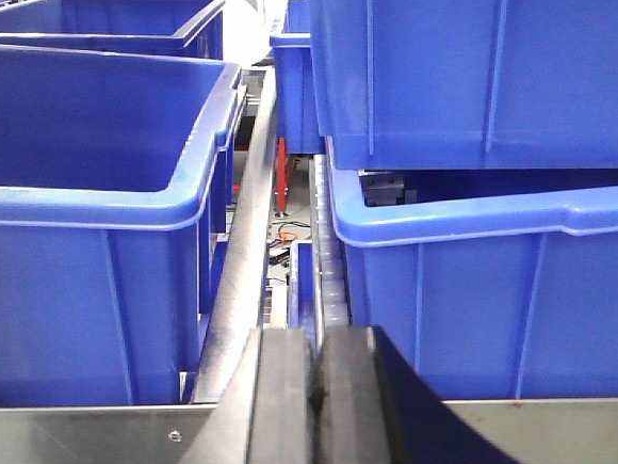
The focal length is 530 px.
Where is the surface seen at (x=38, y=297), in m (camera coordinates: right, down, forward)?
(-0.155, 0.037, 0.307)

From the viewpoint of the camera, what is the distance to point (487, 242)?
292 mm

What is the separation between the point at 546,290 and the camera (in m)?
0.311

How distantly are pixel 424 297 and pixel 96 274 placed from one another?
0.620 feet

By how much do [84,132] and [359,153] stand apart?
0.344 meters

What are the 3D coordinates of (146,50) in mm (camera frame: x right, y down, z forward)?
(-203, -227, 658)

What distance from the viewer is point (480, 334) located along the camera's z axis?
327 millimetres

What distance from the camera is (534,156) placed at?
1.127 ft

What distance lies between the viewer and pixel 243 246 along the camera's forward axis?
19.89 inches

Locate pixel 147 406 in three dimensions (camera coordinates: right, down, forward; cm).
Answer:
(-10.4, 11.2, 34.4)

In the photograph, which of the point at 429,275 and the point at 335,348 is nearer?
the point at 335,348

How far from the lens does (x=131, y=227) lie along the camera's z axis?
27.9cm

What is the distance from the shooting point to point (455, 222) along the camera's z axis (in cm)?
27.9

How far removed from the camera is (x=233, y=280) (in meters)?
0.457

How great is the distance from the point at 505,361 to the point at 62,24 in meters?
1.007

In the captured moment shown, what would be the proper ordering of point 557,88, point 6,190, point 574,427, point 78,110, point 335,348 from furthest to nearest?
point 78,110
point 574,427
point 557,88
point 6,190
point 335,348

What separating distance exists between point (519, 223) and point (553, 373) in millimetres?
122

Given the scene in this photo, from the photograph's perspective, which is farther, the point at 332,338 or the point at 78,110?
the point at 78,110

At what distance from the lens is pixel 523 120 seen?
0.331 m

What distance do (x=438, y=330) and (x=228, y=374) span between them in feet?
0.504

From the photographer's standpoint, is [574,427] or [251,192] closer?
[574,427]

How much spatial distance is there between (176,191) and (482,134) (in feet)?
0.651

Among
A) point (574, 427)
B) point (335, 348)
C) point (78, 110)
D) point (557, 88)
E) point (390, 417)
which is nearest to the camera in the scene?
point (390, 417)
